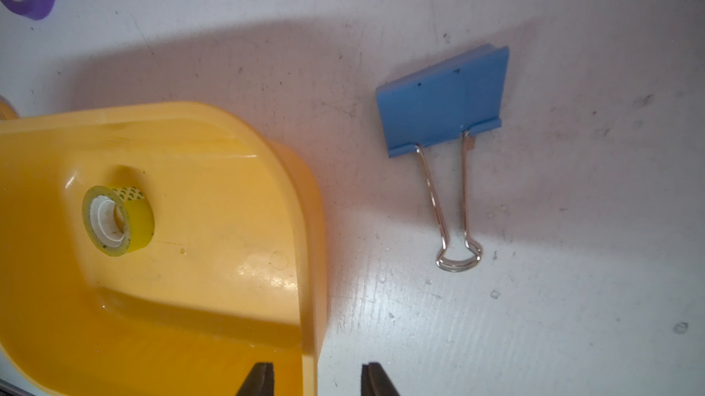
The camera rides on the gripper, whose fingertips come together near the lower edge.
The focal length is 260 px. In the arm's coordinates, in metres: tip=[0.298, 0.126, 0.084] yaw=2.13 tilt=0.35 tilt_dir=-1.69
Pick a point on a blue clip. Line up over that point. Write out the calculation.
Blue clip: pixel (443, 100)
Where the gripper would land: (359, 287)
Offset right in the picture ≈ 0.036 m
Offset up in the picture ≈ 0.097 m
Picture right, in the arm's axes = (cos(yaw), sin(yaw)) = (cos(2.13), sin(2.13)) = (-0.531, 0.848)
Picture up, in the arm's axes = (-sin(yaw), cos(yaw)) = (-0.848, -0.531)
Move = offset right · picture right + offset up · picture up = 0.036 · (-0.531, 0.848) + 0.097 · (-0.848, -0.531) = (-0.101, -0.021) m
Goal = tip + move = (0.298, 0.126) + (-0.101, -0.021) = (0.197, 0.105) m
Distance to move = √((-0.101)² + (-0.021)²) = 0.103 m
Already lined up (within 0.02 m)? 0.103 ≥ 0.02, so no
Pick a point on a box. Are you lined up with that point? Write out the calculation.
Box: pixel (204, 281)
Where the gripper would land: (359, 287)
Offset right in the picture ≈ -0.117 m
Offset up in the picture ≈ -0.010 m, after correcting for the viewing angle (in raw pixels, the point is above the landing spot)
Picture right, in the arm's axes = (cos(yaw), sin(yaw)) = (cos(2.13), sin(2.13)) = (-0.531, 0.848)
Picture up, in the arm's axes = (-sin(yaw), cos(yaw)) = (-0.848, -0.531)
Move = offset right · picture right + offset up · picture up = -0.117 · (-0.531, 0.848) + (-0.010) · (-0.848, -0.531) = (0.071, -0.094) m
Goal = tip + move = (0.298, 0.126) + (0.071, -0.094) = (0.369, 0.032) m
Distance to move = √(0.071² + (-0.094)²) = 0.118 m
Lined up (within 0.02 m)? 0.118 ≥ 0.02, so no
